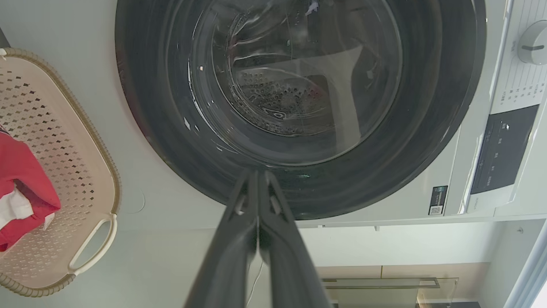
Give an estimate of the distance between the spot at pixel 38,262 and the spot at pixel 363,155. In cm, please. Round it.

45 centimeters

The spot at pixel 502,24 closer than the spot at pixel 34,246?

Yes

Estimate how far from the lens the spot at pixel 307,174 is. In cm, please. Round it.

41 centimeters

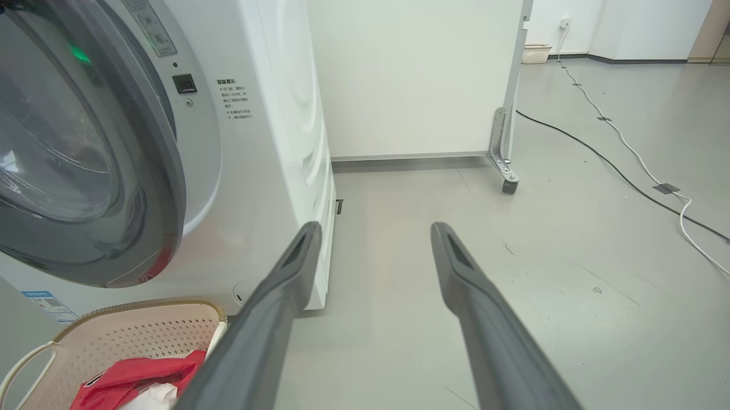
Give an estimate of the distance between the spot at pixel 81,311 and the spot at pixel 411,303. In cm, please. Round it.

66 centimeters

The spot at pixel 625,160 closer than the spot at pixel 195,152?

No

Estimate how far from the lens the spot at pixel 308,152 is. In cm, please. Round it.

51 centimeters

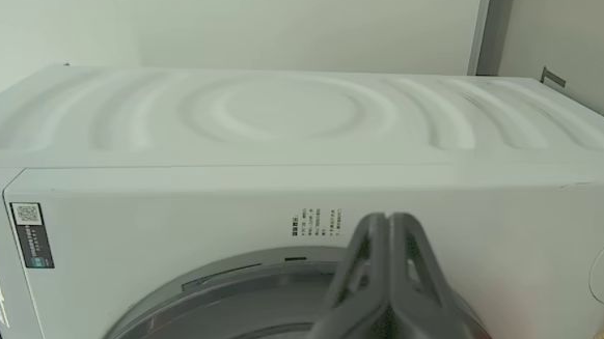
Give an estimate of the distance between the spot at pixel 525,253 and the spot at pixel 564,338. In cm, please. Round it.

12 centimeters

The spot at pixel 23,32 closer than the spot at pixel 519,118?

No

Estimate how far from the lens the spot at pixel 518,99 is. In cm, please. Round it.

51 centimeters

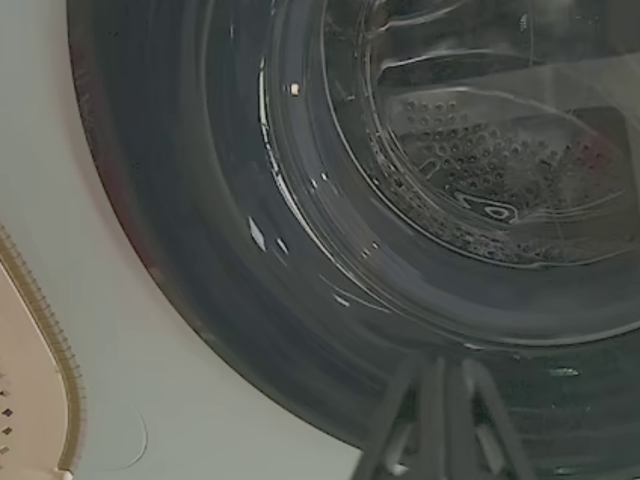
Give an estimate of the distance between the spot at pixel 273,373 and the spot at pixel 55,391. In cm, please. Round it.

13 centimeters

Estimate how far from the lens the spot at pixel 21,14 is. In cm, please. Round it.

42 centimeters

